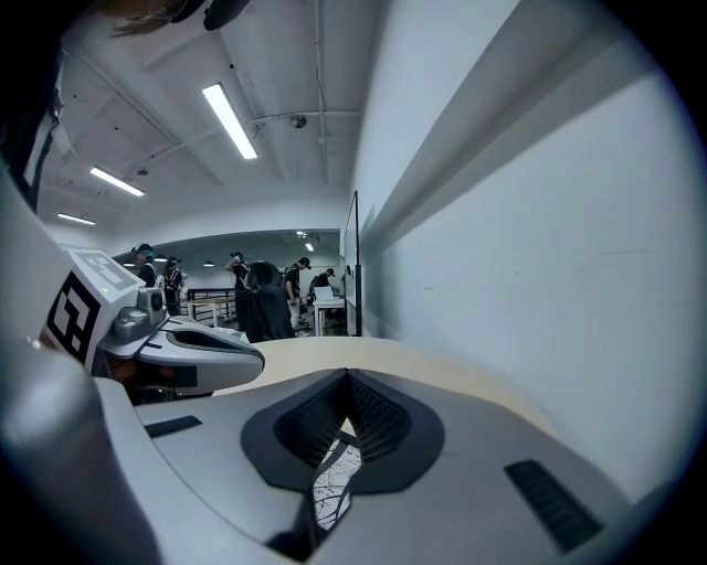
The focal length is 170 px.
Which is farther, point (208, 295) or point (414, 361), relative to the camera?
point (208, 295)

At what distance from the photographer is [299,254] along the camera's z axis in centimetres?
368.6

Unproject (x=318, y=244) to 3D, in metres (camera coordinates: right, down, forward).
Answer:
(-0.714, -0.994, 3.687)

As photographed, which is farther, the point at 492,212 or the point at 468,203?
the point at 468,203

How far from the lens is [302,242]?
3.638 metres

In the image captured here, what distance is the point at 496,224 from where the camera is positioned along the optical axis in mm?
347

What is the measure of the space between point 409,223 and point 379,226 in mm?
373

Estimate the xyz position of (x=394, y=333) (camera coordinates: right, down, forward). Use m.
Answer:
(0.331, 0.340, 1.177)

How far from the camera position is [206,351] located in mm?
102

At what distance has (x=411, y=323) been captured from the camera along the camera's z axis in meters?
0.919

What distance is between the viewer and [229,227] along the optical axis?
283.8 cm

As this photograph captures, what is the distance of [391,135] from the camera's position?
2.119 ft

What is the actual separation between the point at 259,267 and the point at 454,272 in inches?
37.33

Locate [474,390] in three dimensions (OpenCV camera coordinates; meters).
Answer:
(0.300, 0.247, 0.307)

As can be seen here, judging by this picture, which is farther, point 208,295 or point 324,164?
point 208,295

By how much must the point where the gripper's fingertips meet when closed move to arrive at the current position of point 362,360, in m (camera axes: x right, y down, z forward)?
(0.053, 0.203, 0.451)

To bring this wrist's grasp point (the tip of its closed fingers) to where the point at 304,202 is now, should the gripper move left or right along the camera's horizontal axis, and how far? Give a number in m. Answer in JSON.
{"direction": "left", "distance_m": 0.886}

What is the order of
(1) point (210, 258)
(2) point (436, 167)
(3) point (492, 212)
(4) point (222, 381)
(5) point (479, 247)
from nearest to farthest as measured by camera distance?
(4) point (222, 381) → (3) point (492, 212) → (5) point (479, 247) → (2) point (436, 167) → (1) point (210, 258)

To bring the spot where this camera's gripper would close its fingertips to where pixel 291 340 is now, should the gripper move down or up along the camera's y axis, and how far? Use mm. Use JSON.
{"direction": "down", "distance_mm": 214}

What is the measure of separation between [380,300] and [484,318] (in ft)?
3.778

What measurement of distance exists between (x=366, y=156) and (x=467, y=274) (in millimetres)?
1399

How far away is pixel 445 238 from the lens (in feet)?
1.930

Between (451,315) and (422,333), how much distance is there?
10.19 inches

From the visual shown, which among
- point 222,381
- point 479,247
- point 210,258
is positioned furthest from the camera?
point 210,258

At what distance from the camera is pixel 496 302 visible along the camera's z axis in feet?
1.204

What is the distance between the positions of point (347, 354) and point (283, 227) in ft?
10.145

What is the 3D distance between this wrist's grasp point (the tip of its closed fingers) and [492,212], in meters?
0.541
